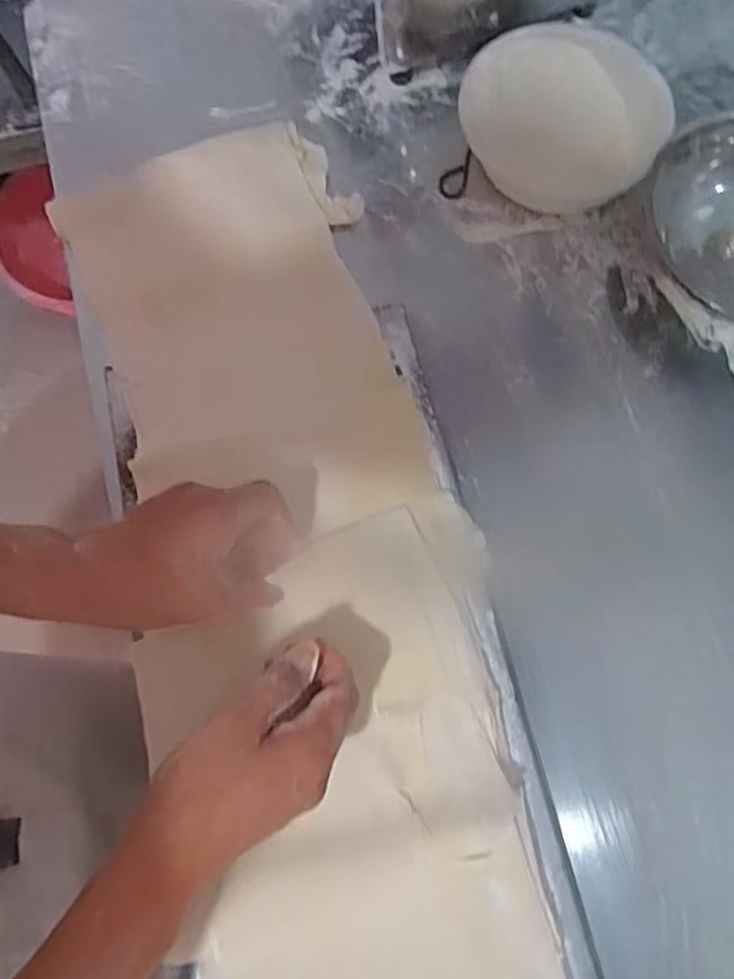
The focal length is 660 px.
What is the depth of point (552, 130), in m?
0.603
